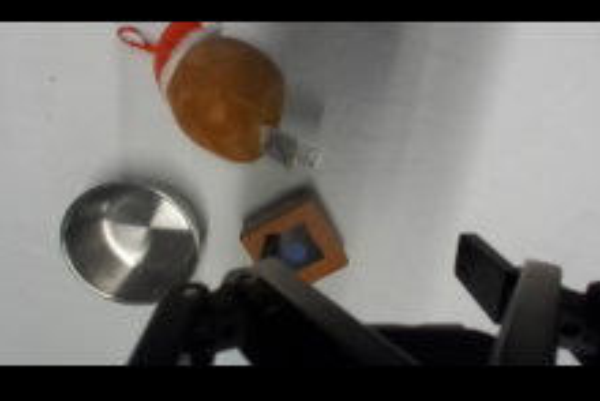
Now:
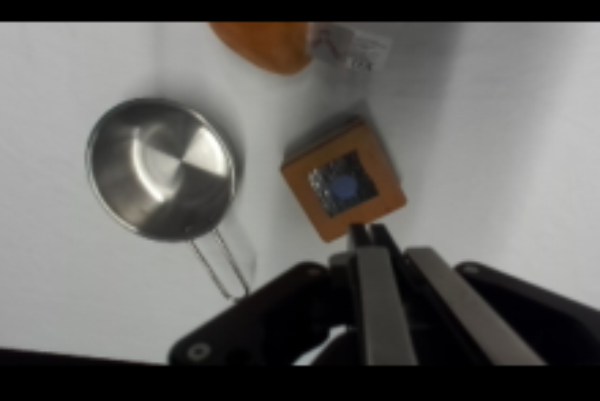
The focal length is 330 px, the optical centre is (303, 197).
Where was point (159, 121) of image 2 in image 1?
[128, 194]
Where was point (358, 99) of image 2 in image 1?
[307, 176]
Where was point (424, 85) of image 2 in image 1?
[360, 165]
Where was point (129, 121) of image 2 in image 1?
[99, 199]
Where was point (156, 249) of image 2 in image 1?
[123, 308]
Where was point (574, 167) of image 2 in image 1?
[481, 227]
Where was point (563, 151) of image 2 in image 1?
[472, 215]
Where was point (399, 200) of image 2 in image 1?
[342, 261]
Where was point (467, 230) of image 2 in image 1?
[402, 280]
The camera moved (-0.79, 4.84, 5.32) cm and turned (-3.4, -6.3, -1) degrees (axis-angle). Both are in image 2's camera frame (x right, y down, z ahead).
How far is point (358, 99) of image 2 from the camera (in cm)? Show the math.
Same point in image 1: (307, 176)
Lens distortion: small
Corrected for the turn = (307, 176) rotated by (3.4, 6.3, 1) degrees = (344, 156)
Parallax in y = 156 - 99 = 57 px
Pixels from centre = 156 - 197 = -41 px
Depth = (focal length * move down - pixels from centre * move ahead) / parallax = (330 * 4.84 - (-41) * 5.32) / 57 = (1597.2 - (-218.12)) / 57 = 1815.32 / 57 = 31.8 cm
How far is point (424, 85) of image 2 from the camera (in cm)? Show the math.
Same point in image 1: (360, 165)
Lens distortion: small
Corrected for the turn = (360, 165) rotated by (3.4, 6.3, 1) degrees = (400, 145)
Parallax in y = 145 - 85 = 60 px
Pixels from centre = 145 - 197 = -52 px
Depth = (focal length * move down - pixels from centre * move ahead) / parallax = (330 * 4.84 - (-52) * 5.32) / 60 = (1597.2 - (-276.64)) / 60 = 1873.84 / 60 = 31.2 cm
